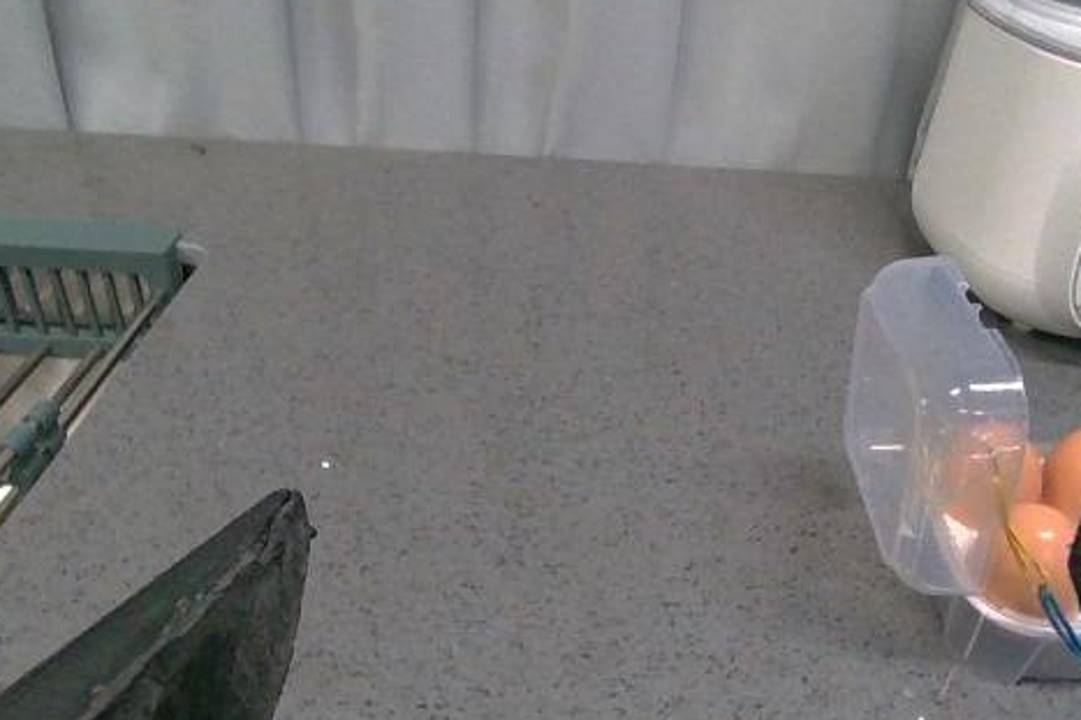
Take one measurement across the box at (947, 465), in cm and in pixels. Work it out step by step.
Physical size: about 16.3 cm
Endpoints: (896, 262), (1002, 682)
Apparent size = sqrt((1002 - 896)^2 + (682 - 262)^2) = 433 px
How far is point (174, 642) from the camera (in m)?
0.074
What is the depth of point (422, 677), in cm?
33.0
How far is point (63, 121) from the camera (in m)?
0.737
